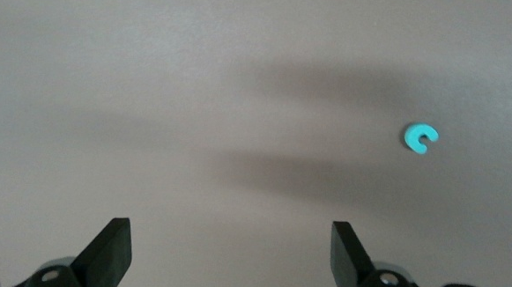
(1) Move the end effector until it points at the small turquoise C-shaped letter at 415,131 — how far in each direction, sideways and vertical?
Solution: right 14.9 cm; up 3.1 cm
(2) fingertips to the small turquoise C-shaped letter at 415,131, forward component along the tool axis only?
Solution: 13.0 cm
